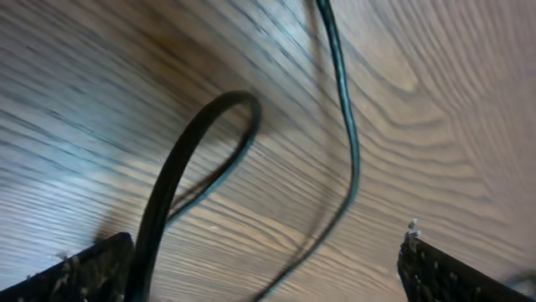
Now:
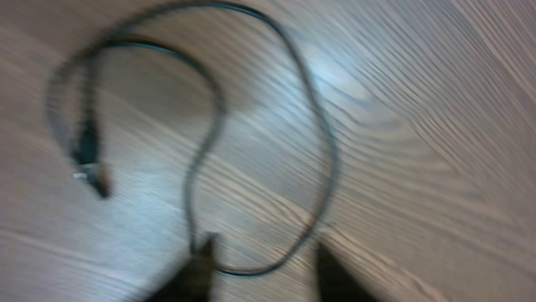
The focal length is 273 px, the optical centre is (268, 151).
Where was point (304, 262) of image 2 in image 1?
[294, 286]
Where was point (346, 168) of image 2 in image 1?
[364, 181]
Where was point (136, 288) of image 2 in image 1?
out of view
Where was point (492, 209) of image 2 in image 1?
[494, 210]
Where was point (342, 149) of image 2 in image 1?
[364, 159]
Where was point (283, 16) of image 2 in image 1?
out of view
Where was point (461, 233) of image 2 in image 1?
[458, 235]
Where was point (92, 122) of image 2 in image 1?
out of view
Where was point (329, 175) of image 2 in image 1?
[343, 192]
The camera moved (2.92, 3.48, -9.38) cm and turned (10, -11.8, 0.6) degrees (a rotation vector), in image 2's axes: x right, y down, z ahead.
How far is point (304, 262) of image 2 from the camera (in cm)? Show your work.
In image 1: (294, 286)
Lens distortion: small
Corrected for the turn = (294, 286) rotated by (-10, 11.8, -0.6) degrees = (361, 359)
Parallax in y = 359 - 262 = 97 px
Pixels from centre = 359 - 151 = 208 px
Depth = (focal length * move down - pixels from centre * move ahead) / parallax = (273 * 3.48 - 208 * (-9.38)) / 97 = (950.04 - (-1951.04)) / 97 = 2901.08 / 97 = 29.9 cm
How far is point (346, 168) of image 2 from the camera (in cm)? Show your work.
In image 1: (364, 181)
Lens distortion: small
Corrected for the turn = (364, 181) rotated by (-10, 11.8, -0.6) degrees = (439, 235)
Parallax in x = 439 - 346 = 93 px
Pixels from centre = 439 - 268 = 171 px
Depth = (focal length * move right - pixels from centre * move ahead) / parallax = (273 * 2.92 - 171 * (-9.38)) / 93 = (797.16 - (-1603.98)) / 93 = 2401.14 / 93 = 25.8 cm
